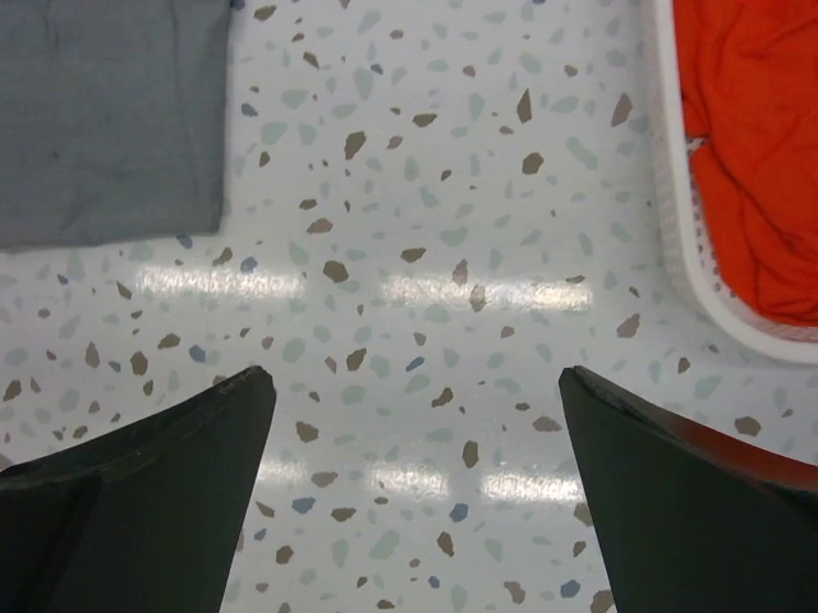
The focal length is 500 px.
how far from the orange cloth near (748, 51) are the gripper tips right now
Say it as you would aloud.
three hundred sixty-four millimetres

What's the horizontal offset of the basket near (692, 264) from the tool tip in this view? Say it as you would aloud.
right by one hundred sixty-two millimetres

